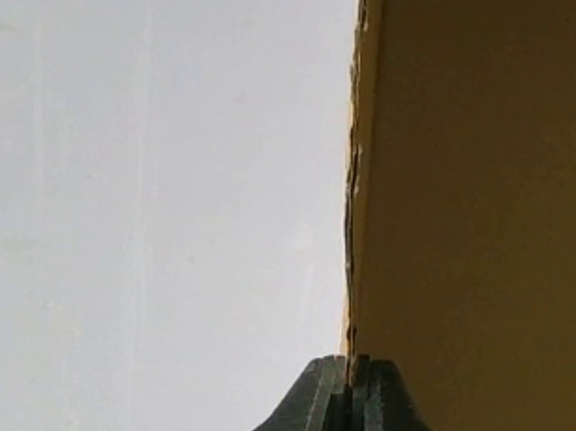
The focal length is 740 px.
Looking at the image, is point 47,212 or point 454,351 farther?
point 47,212

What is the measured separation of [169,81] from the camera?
513 millimetres

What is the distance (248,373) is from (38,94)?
26.0 centimetres

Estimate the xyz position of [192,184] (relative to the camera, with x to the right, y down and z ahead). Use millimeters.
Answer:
(-66, -21, 540)

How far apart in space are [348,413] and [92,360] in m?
0.497

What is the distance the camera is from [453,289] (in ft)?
0.590

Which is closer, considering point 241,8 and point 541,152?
point 541,152

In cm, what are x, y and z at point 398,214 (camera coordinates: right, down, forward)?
(2.6, 0.0, 17.3)

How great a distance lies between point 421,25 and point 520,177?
0.043m

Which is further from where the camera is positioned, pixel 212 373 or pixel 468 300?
pixel 212 373

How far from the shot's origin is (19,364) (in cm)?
56.7

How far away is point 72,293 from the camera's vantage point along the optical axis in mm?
554

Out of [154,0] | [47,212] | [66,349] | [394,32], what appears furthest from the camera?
[66,349]

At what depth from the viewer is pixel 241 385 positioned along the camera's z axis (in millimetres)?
603

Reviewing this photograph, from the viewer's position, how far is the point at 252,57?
515 millimetres

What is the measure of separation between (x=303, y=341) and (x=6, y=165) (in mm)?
251

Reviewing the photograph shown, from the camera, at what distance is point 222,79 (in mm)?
518

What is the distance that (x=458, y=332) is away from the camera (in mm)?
182

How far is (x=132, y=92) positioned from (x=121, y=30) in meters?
0.039

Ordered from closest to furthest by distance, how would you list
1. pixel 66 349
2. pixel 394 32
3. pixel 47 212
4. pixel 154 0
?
pixel 394 32
pixel 154 0
pixel 47 212
pixel 66 349

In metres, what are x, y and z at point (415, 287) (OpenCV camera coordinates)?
(0.031, 0.018, 0.178)

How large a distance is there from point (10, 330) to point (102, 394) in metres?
0.084

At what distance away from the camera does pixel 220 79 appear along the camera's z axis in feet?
1.699
